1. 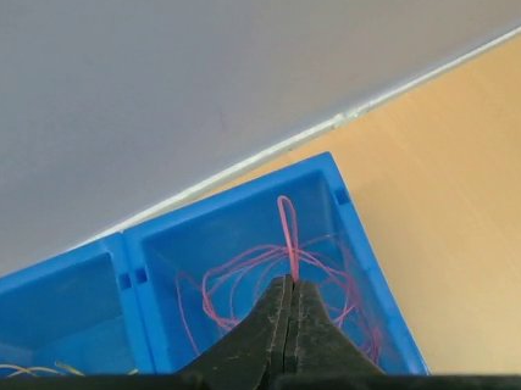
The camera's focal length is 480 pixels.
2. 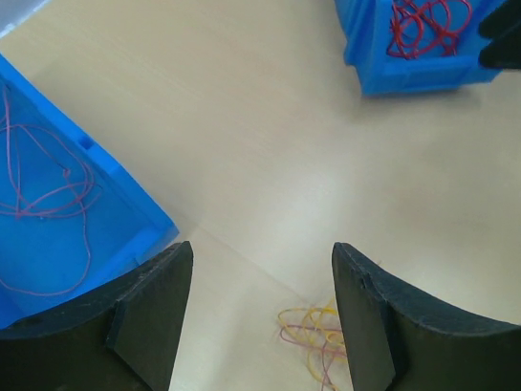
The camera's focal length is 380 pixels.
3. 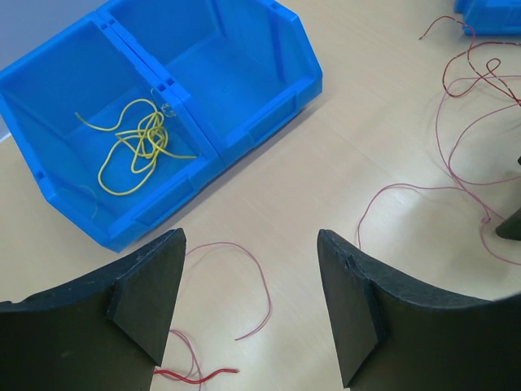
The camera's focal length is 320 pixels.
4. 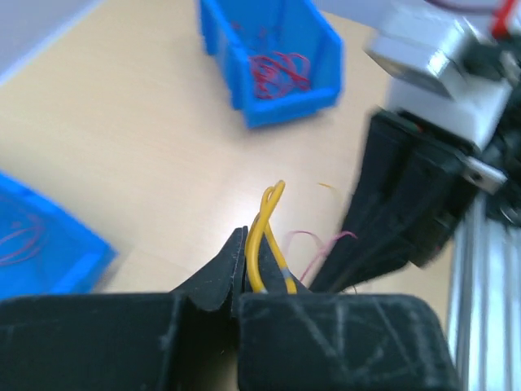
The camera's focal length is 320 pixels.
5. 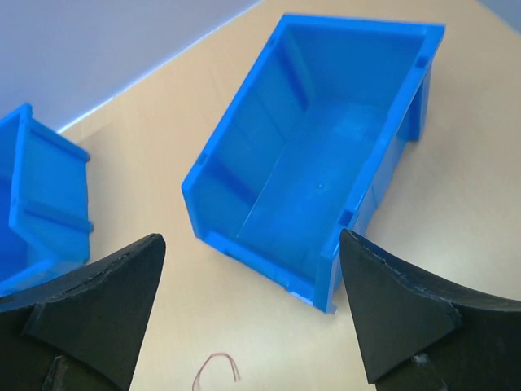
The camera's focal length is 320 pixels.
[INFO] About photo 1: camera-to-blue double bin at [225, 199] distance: 13 inches.
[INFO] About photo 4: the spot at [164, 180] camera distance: 17 inches.
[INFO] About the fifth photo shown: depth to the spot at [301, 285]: 11 inches.
